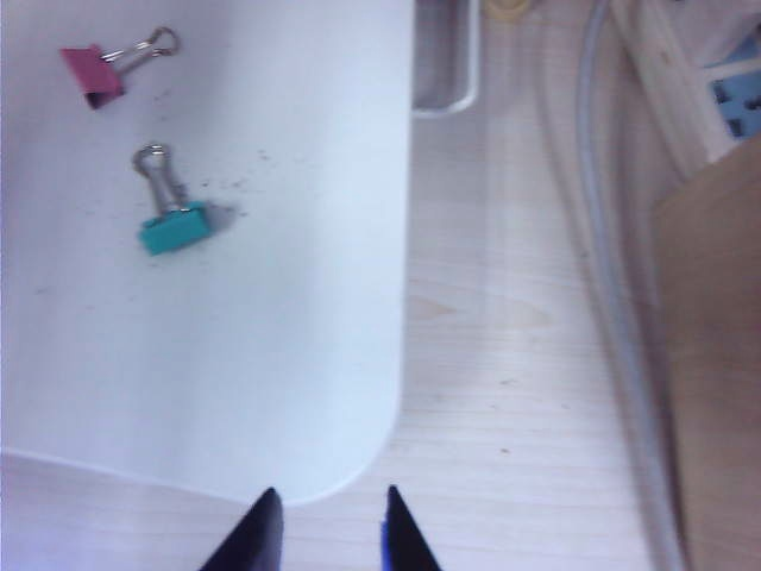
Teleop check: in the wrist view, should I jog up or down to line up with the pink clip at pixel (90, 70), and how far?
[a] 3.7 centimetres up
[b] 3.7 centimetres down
[a]
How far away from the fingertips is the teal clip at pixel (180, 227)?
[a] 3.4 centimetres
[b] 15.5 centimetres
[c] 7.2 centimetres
[b]
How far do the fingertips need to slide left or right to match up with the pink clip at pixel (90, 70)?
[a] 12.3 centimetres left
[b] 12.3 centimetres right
[a]
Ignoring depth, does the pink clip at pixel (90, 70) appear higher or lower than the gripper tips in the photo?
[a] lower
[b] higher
[b]
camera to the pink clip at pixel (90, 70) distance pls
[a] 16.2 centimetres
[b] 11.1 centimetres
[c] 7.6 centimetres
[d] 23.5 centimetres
[d]
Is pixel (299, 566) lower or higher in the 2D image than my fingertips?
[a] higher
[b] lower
[b]
